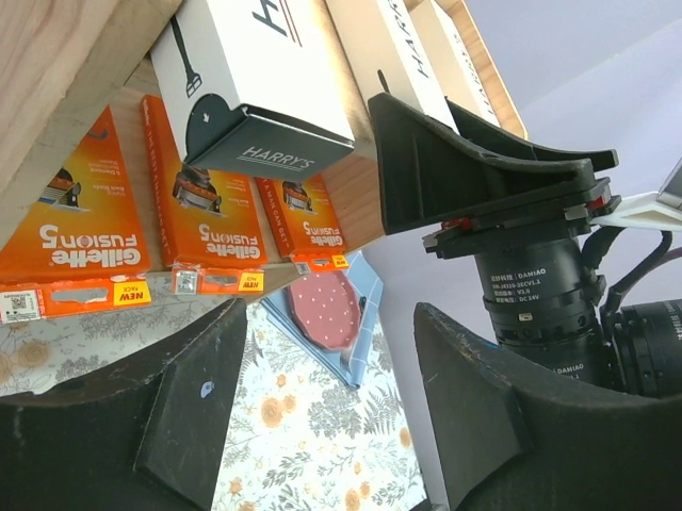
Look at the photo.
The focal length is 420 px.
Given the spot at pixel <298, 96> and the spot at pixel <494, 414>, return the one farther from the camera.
the spot at pixel <298, 96>

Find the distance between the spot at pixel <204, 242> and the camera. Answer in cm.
37.2 centimeters

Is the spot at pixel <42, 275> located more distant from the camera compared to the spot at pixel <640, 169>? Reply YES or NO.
NO

